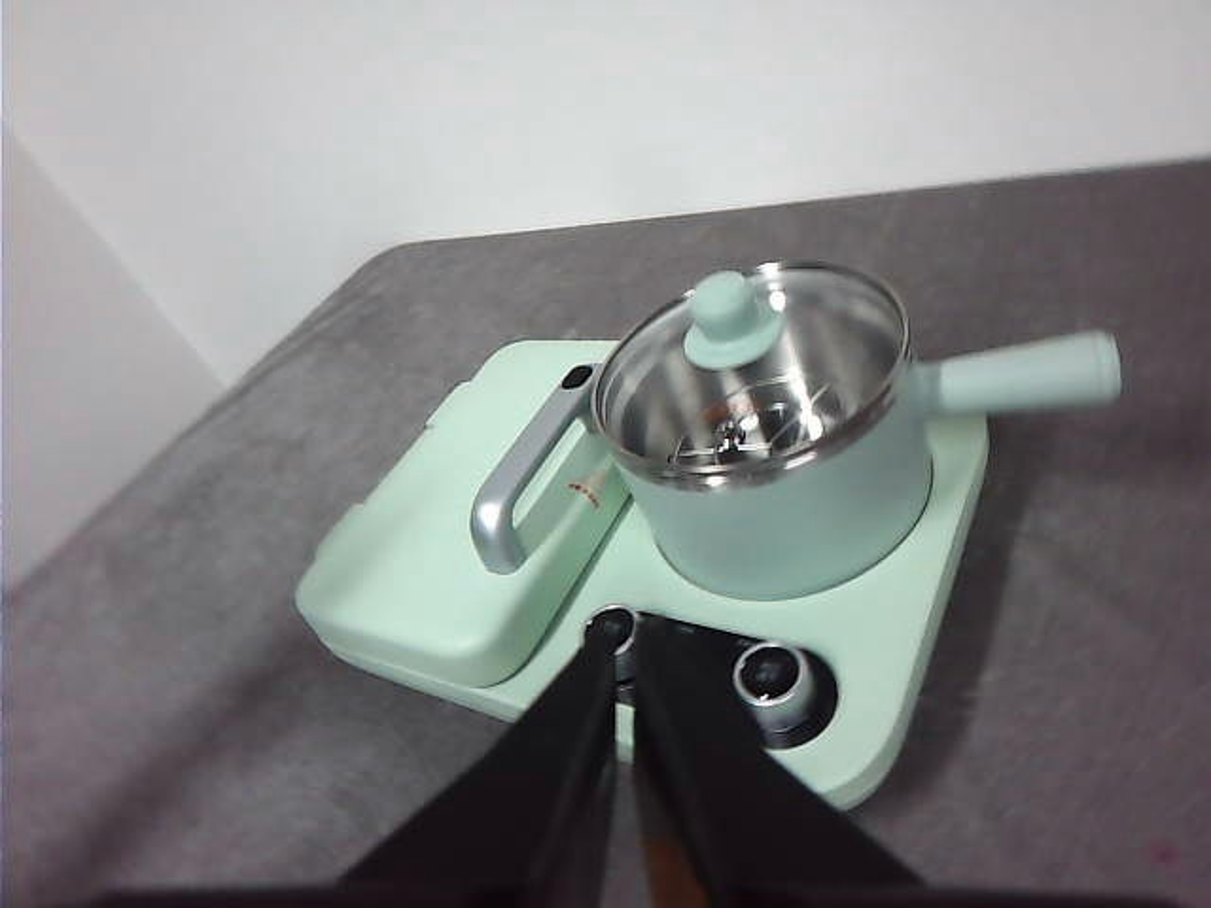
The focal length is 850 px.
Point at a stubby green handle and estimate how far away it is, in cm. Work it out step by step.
Location: (1070, 369)
Edge pixels: (1014, 344), (1026, 409)
Span in pixels = √((1026 - 1014)² + (409 - 344)²) = 66 px
Real span ≈ 3.0 cm
Distance = focal length · real span / span in pixels = 850 · 3.0 / 66 = 38.6 cm
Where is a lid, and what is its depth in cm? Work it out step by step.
Location: (763, 369)
Edge pixels: (593, 403), (907, 342)
Span in pixels = √((907 - 593)² + (403 - 342)²) = 320 px
Real span ≈ 15.6 cm
Distance = focal length · real span / span in pixels = 850 · 15.6 / 320 = 41.4 cm
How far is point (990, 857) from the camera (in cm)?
35.5
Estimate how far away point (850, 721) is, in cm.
36.2
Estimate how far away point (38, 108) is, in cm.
120.6
